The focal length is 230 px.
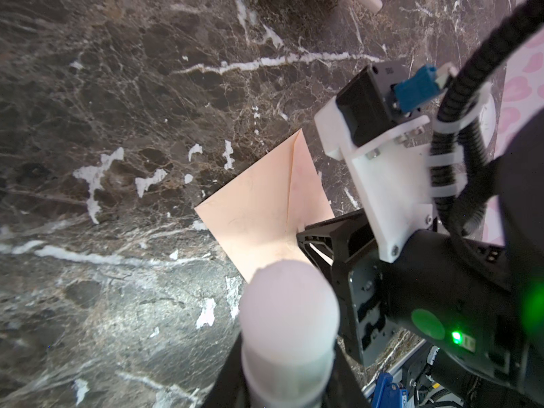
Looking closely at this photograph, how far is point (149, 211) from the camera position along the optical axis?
0.154 m

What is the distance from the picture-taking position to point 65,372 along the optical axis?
0.142 meters

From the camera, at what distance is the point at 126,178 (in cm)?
14.5

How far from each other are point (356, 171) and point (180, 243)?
126 mm

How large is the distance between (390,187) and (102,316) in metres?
0.187

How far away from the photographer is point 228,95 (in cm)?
17.0

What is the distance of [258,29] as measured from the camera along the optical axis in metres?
0.176

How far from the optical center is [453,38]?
33.7cm

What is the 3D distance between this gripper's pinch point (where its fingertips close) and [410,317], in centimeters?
7.5

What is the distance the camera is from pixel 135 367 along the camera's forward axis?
0.531 feet

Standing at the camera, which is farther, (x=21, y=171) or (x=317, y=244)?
(x=317, y=244)

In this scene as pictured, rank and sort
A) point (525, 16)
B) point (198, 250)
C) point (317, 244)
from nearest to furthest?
point (525, 16), point (198, 250), point (317, 244)

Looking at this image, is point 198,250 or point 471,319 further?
point 198,250

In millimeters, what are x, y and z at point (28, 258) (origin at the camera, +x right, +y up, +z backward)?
(-128, -27, -128)

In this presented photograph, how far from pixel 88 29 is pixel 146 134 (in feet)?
0.180

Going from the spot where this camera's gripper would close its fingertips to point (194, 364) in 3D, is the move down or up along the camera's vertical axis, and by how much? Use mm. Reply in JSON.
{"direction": "down", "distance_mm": 67}

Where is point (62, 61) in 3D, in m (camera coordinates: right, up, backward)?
(-0.108, 0.069, -0.124)

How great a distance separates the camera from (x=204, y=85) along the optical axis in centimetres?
16.1

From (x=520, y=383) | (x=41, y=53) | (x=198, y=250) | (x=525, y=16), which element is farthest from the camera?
(x=198, y=250)

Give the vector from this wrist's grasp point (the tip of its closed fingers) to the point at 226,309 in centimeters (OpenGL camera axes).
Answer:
(-4.2, -3.1, -9.8)

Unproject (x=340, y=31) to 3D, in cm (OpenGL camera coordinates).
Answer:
(6.7, 15.6, -21.8)

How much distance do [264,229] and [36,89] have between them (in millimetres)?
155

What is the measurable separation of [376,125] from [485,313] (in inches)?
3.54

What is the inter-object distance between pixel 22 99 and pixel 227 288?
159 mm

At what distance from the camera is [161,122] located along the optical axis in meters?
0.151

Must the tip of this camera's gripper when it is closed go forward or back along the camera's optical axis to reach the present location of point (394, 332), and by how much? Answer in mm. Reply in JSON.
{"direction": "forward", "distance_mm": 48}
